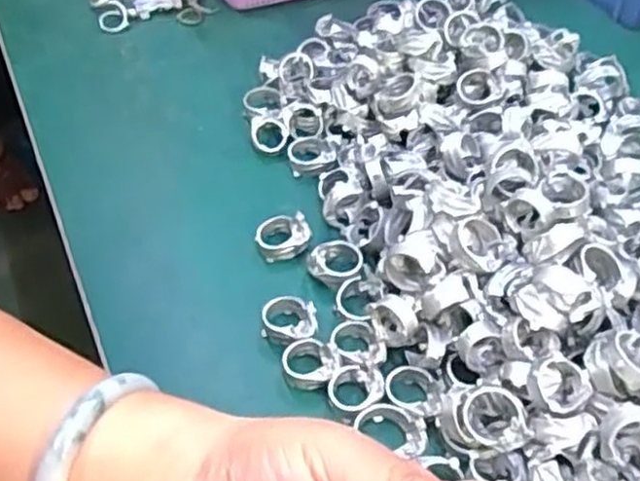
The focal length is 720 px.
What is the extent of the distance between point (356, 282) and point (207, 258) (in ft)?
0.281

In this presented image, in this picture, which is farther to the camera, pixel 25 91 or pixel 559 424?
pixel 25 91

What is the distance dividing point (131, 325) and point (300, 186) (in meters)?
0.127

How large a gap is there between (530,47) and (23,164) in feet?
3.077

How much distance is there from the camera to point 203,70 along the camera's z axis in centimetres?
50.4

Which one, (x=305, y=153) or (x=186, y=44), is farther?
(x=186, y=44)

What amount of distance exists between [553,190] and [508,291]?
0.213 feet

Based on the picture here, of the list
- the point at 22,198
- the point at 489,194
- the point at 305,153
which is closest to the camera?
the point at 489,194

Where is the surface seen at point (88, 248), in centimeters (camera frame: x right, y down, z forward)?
(-13.2, 0.4, 41.4)

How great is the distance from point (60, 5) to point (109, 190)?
0.694 ft

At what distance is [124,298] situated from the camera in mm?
392

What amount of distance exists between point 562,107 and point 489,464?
0.236m

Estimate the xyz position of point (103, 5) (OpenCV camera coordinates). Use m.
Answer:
(-0.167, -0.182, 0.552)

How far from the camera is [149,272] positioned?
0.402m

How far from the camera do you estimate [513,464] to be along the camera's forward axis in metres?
0.310

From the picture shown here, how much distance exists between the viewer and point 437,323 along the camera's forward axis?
1.148 feet

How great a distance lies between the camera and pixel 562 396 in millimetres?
319

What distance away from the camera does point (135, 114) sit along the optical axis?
1.574ft

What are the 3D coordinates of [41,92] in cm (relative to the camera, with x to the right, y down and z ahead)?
(-19.2, -10.3, 49.7)

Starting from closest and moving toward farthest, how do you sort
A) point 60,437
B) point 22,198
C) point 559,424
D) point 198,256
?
point 60,437 < point 559,424 < point 198,256 < point 22,198

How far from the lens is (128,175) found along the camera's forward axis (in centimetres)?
44.6

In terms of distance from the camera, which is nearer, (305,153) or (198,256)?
(198,256)

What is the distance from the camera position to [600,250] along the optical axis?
35.4 centimetres
